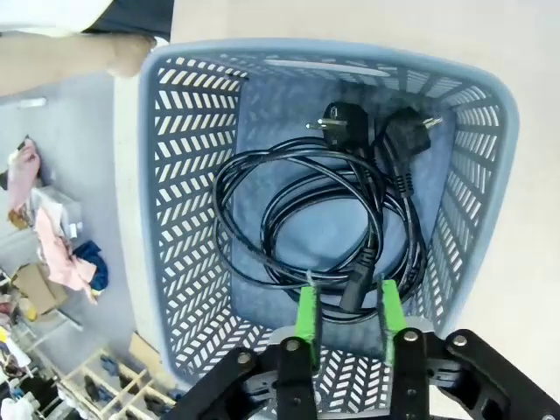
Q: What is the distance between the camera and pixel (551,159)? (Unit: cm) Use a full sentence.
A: The distance from the camera to pixel (551,159) is 20.2 cm.
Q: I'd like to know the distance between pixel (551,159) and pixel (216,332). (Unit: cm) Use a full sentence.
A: The distance separating pixel (551,159) and pixel (216,332) is roughly 39.2 cm.
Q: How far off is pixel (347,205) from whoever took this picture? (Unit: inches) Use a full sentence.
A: The depth of pixel (347,205) is 11.3 in.
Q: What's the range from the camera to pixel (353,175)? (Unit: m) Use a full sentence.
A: Relative to the camera, pixel (353,175) sits at a depth of 0.265 m.
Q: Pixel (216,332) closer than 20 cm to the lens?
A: no
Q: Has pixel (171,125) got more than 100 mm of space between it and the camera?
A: yes
